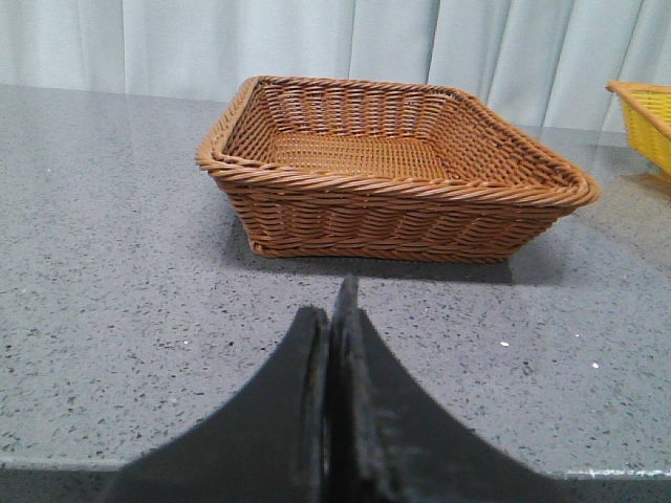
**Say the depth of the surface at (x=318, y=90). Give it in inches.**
23 in

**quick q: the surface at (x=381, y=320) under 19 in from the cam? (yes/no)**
yes

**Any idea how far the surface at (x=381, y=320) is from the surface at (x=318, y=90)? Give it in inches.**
14 in

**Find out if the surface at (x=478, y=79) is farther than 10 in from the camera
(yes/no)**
yes

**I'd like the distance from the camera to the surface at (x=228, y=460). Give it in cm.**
6 cm

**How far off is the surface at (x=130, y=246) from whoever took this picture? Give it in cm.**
33 cm

